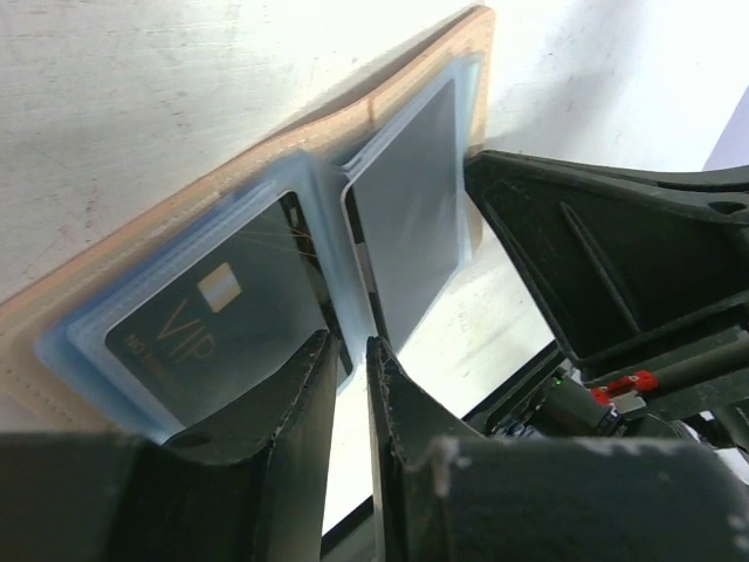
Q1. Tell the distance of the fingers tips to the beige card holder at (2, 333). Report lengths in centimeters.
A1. 8.4

